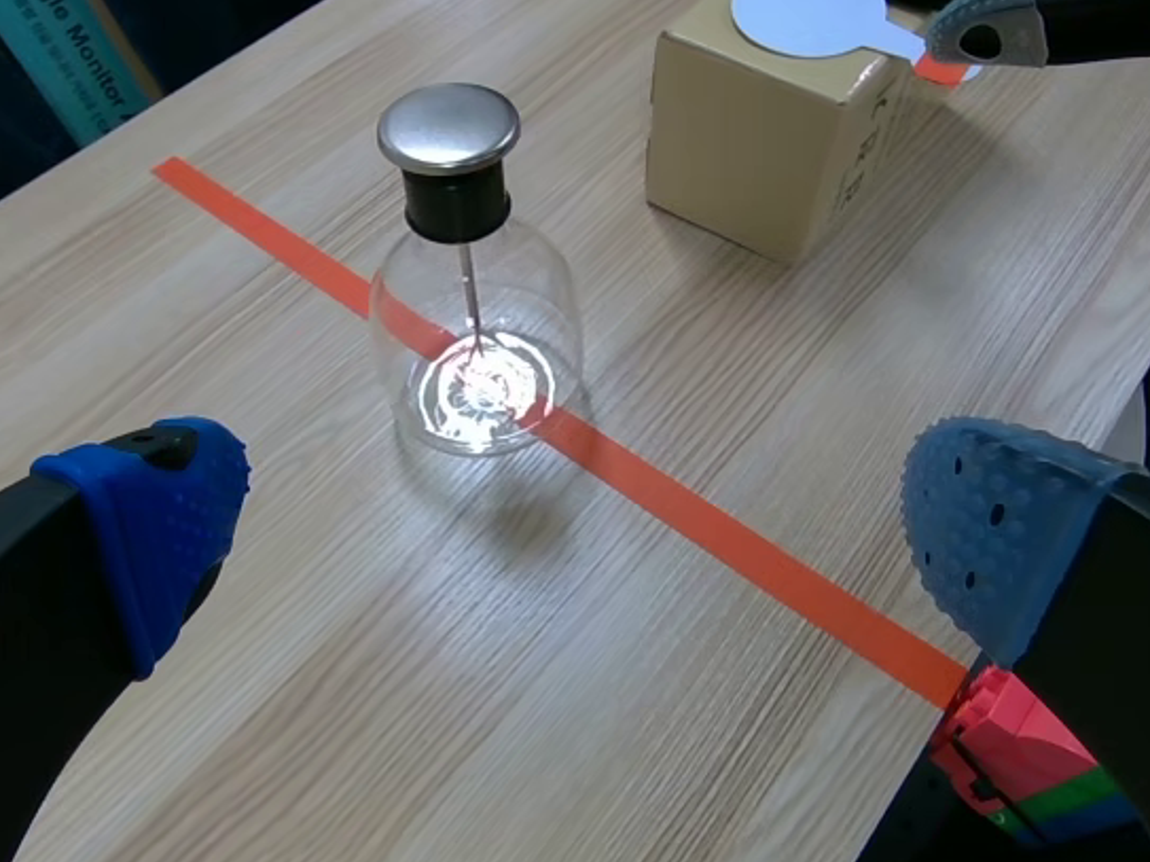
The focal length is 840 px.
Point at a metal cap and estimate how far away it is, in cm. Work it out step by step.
Pixel: (445, 128)
Opposite edges: (378, 129), (519, 129)
Size in pixels = 519 - 378 = 141 px
Real size ≈ 4.9 cm
Depth = focal length * real size / size in pixels = 840 * 4.9 / 141 = 29.2 cm
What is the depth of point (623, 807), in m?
0.299
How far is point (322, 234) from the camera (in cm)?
48.5
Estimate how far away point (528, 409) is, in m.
0.368
